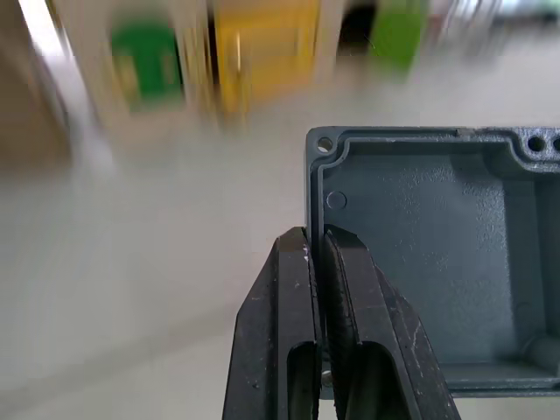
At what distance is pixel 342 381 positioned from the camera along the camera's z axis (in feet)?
0.21

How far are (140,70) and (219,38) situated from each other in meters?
0.07

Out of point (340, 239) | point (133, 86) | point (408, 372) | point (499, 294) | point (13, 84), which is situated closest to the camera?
point (408, 372)

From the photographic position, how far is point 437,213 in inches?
4.40

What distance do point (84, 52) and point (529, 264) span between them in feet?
0.94

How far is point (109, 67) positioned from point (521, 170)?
267mm

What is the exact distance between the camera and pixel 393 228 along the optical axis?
110 millimetres

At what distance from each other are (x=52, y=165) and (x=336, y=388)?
0.28 m

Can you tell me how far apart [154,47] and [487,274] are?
261 millimetres

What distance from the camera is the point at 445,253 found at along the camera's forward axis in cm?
11.1

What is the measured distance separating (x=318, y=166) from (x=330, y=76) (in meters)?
0.28

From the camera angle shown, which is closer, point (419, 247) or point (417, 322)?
point (417, 322)

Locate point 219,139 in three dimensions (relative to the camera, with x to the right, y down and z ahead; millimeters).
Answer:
(-57, -64, 323)

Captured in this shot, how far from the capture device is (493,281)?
0.361 feet

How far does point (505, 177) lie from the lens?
0.367 ft

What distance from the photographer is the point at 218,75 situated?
0.29 m

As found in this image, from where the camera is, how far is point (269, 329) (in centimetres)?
6.2

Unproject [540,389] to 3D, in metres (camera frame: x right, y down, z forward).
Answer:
(0.073, 0.051, 0.096)

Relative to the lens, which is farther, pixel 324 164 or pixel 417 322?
pixel 324 164

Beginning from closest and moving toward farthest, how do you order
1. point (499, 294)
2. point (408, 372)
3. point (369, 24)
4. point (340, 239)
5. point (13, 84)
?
point (408, 372)
point (340, 239)
point (499, 294)
point (13, 84)
point (369, 24)

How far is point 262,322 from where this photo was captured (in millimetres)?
63

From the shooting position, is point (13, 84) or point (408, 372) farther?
point (13, 84)

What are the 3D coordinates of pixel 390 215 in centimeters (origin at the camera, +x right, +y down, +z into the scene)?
(3.5, 0.2, 11.1)
